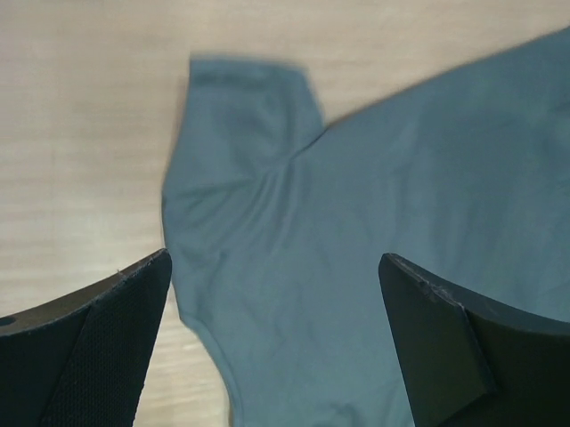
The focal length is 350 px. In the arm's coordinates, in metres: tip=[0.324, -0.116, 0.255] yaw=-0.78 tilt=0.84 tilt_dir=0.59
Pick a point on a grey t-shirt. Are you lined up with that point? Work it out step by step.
Grey t-shirt: pixel (286, 206)
Going straight down, the gripper lands at: (232, 220)
Gap right in the image ≈ 0.058 m
Gap up in the image ≈ 0.014 m
Image right, in the arm's axes = (cos(yaw), sin(yaw)) = (cos(-0.78), sin(-0.78)) = (0.711, -0.703)
Image up, in the arm's axes = (-sin(yaw), cos(yaw)) = (0.703, 0.711)
Move = gap right · image right + gap up · image up = 0.058 · (0.711, -0.703) + 0.014 · (0.703, 0.711) = (0.051, -0.031) m
Goal = tip + move = (0.324, -0.116) + (0.051, -0.031) = (0.375, -0.147) m
Length of the move = √(0.051² + (-0.031)²) = 0.060 m
Lined up (within 0.02 m)? 0.060 ≥ 0.02, so no
